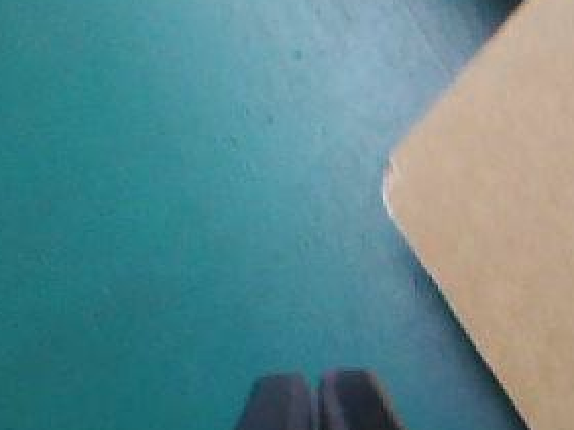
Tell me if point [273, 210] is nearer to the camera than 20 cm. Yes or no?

no

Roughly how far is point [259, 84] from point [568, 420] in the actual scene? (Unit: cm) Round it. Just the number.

16

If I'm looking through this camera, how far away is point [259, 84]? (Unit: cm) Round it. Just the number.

38

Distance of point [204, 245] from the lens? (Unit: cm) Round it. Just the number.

37

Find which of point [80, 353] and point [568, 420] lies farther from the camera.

point [80, 353]

